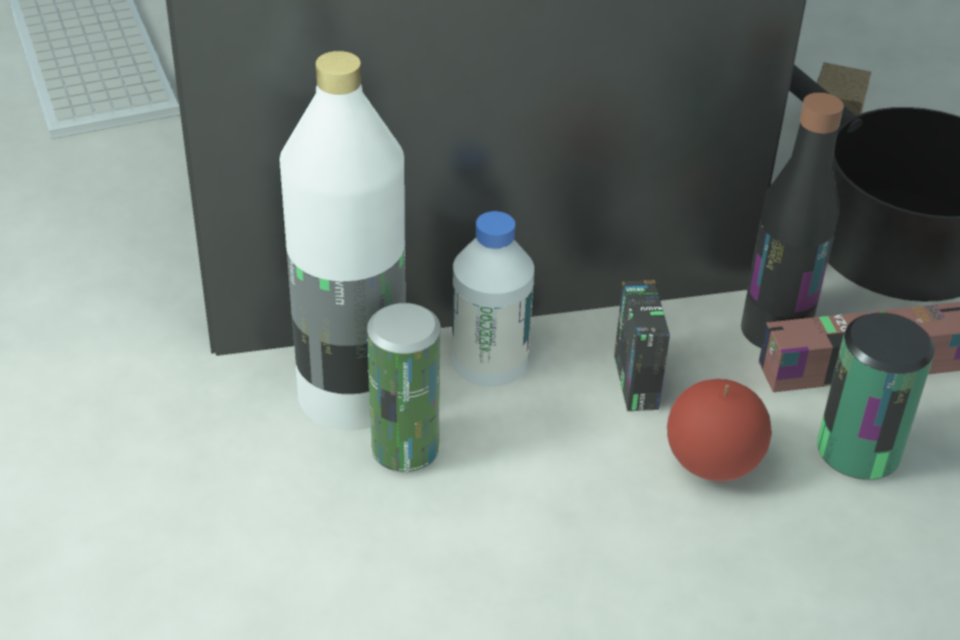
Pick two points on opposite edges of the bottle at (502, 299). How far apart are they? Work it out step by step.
True size ≈ 6.2 cm
Edges: (453, 298), (531, 300)
Size in pixels = √((531 - 453)² + (300 - 298)²) = 78 px
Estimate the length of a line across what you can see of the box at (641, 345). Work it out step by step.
True size ≈ 10.6 cm
Edges: (634, 410), (649, 280)
Size in pixels = √((649 - 634)² + (410 - 280)²) = 131 px
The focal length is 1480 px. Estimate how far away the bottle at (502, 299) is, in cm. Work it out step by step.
Depth = focal length × true size / size in pixels = 1480 × 6.2 / 78 = 117.6 cm
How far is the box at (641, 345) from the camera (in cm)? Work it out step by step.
Depth = focal length × true size / size in pixels = 1480 × 10.6 / 131 = 119.8 cm
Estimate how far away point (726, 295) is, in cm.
131.4
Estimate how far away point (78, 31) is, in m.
1.586
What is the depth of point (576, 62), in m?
1.121
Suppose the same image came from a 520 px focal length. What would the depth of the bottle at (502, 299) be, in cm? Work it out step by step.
Depth = focal length × true size / size in pixels = 520 × 6.2 / 78 = 41.3 cm
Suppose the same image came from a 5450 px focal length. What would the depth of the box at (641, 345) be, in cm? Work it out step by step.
Depth = focal length × true size / size in pixels = 5450 × 10.6 / 131 = 441.0 cm
